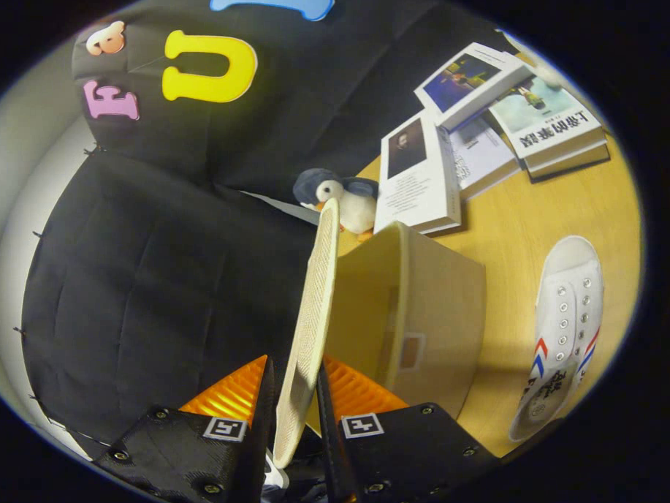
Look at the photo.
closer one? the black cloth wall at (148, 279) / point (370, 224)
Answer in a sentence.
Between the black cloth wall at (148, 279) and point (370, 224), the one closer to the camera is point (370, 224).
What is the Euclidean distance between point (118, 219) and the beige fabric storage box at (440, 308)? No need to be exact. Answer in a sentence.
The real-world distance between point (118, 219) and the beige fabric storage box at (440, 308) is approximately 126 cm.
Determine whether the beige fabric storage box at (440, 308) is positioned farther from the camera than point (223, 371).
no
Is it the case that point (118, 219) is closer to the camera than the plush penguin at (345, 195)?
no
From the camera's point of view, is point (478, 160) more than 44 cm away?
no
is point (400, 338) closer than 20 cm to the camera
yes
